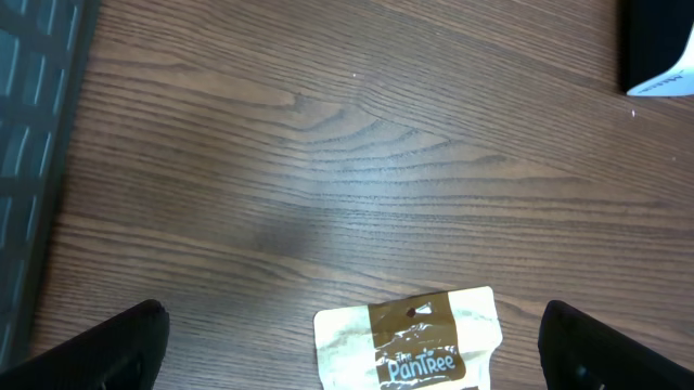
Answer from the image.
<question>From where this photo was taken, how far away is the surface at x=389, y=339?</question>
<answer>Somewhere near 28.3 cm.</answer>
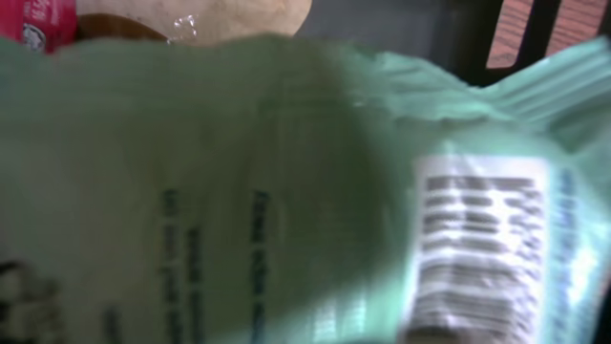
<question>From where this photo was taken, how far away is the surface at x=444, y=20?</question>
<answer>Somewhere near 12.5 cm.</answer>
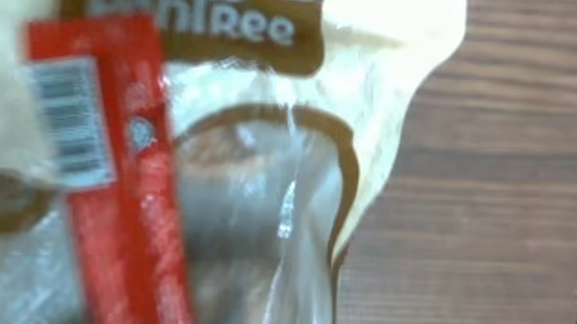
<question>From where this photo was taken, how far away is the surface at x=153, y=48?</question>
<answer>Somewhere near 14.5 cm.</answer>
